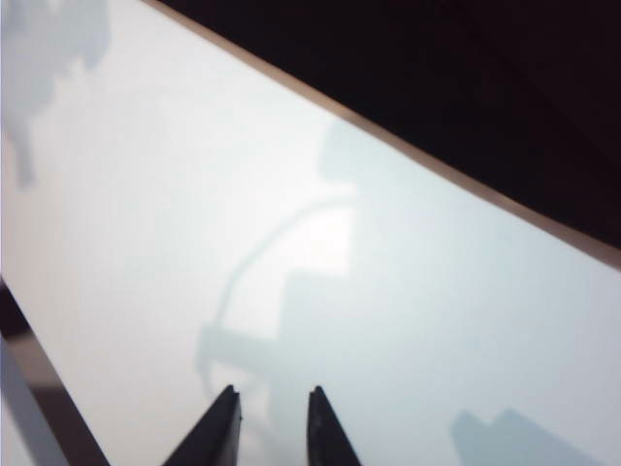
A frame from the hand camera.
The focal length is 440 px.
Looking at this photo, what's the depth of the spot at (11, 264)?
30.0 centimetres
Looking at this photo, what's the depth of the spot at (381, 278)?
17.6 centimetres
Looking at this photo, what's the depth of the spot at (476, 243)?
16.1 centimetres
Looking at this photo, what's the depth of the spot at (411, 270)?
17.0 centimetres
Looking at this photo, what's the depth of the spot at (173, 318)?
22.4 centimetres
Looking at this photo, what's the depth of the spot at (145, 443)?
21.8 centimetres
